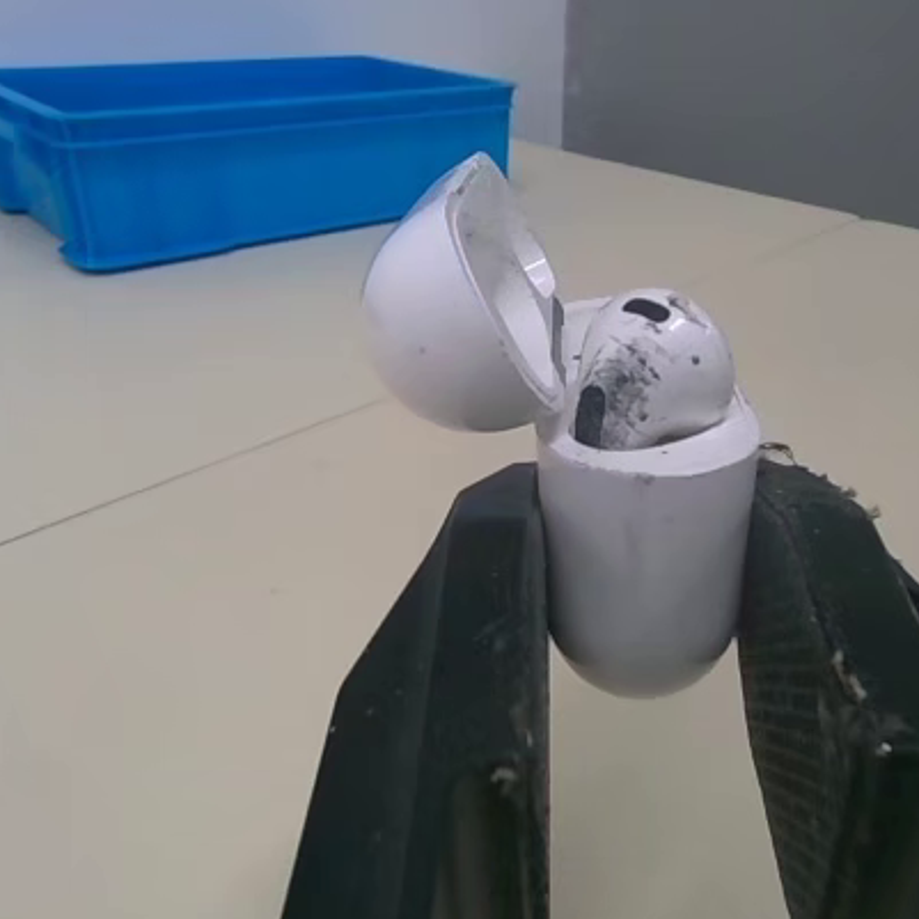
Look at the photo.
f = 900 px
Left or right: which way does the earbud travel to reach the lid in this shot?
Left
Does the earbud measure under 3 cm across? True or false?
True
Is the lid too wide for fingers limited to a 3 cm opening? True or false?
False
